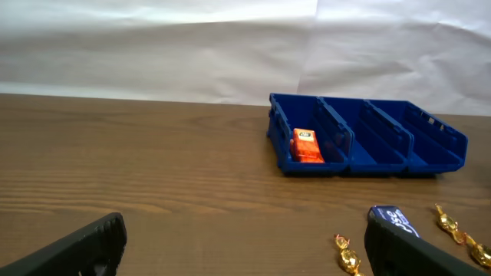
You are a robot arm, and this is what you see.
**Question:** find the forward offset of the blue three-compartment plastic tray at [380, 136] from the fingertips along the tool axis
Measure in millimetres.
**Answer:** Around 343 millimetres.

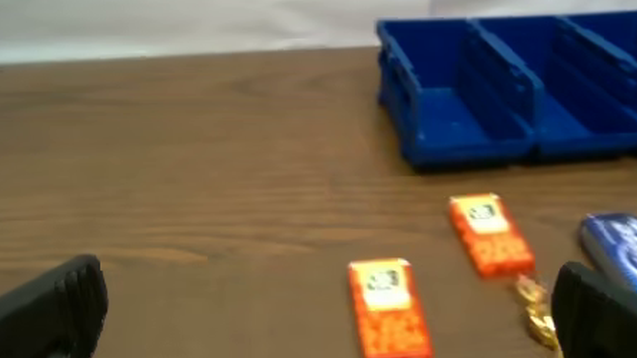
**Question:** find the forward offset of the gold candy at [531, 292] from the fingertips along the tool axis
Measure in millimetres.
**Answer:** Around 142 millimetres.

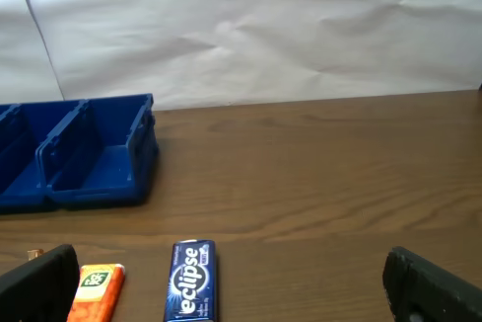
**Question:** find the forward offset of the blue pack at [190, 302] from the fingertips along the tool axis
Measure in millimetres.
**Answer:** Around 87 millimetres.

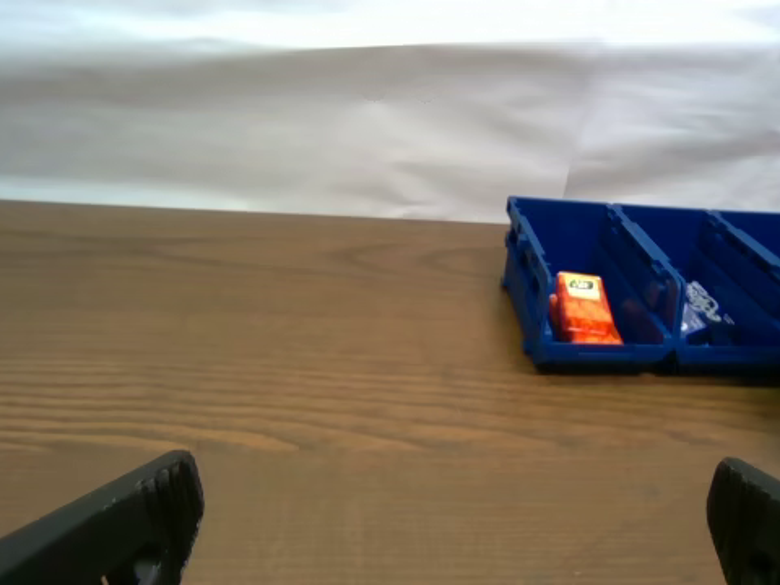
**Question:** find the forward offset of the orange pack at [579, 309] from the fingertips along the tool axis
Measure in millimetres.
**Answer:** Around 284 millimetres.

